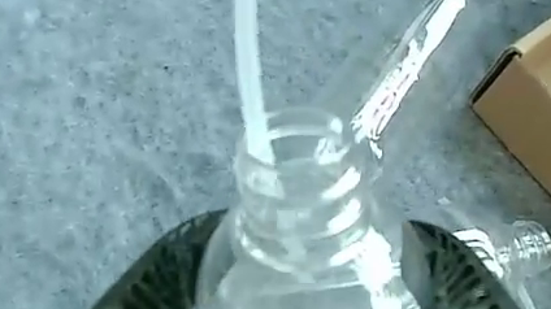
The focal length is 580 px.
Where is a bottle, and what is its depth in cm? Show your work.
Pixel: (313, 279)
Edge pixels: (200, 268), (426, 268)
Span in the image = 426 - 200 = 226 px
Actual span ≈ 4.1 cm
Depth = focal length * actual span / span in the image = 580 * 4.1 / 226 = 10.5 cm
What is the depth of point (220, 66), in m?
0.239
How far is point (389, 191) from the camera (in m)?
0.229
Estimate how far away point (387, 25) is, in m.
0.269
